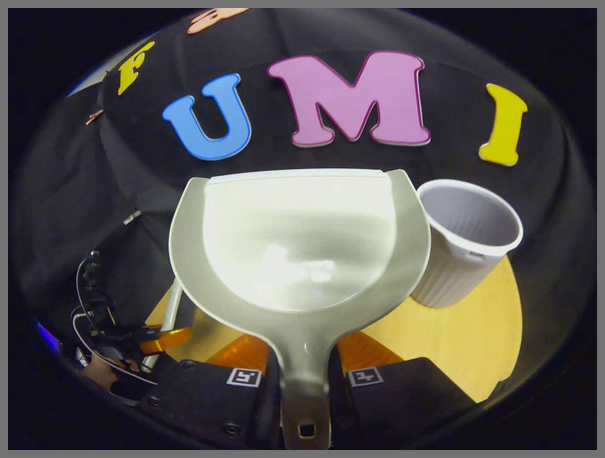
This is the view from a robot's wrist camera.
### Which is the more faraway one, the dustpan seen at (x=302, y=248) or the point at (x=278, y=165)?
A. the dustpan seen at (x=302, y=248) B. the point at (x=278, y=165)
B

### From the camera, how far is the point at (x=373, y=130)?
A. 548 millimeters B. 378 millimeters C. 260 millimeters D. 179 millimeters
B

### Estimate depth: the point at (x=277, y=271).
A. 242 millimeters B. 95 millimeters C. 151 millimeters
C

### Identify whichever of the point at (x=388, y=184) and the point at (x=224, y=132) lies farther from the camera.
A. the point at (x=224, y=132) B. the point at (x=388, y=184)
A

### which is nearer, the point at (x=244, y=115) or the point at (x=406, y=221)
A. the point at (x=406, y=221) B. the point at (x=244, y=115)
A

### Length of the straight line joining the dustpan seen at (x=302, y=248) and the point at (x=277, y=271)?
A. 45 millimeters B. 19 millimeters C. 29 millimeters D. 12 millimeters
C

